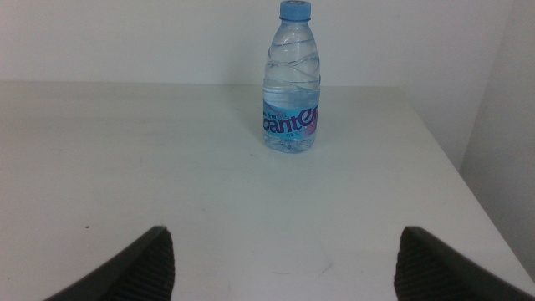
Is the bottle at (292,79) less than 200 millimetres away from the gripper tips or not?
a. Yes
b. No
b
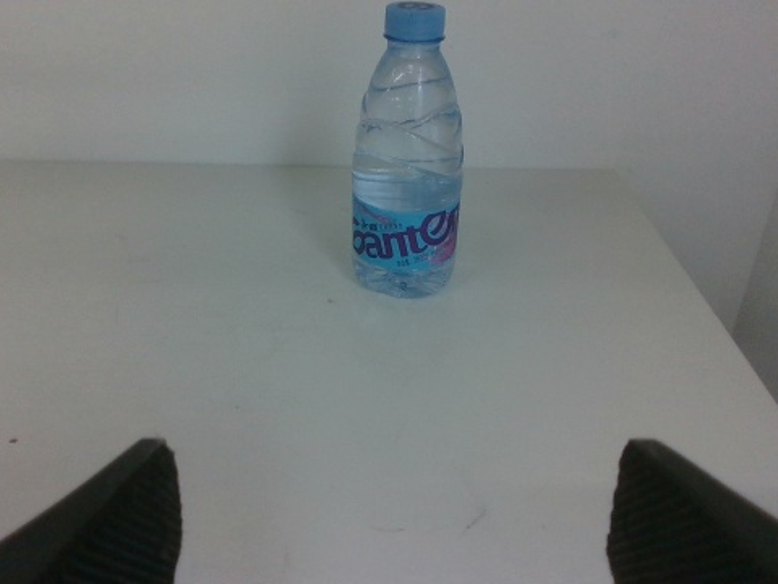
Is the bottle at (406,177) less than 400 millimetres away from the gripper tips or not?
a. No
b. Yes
b
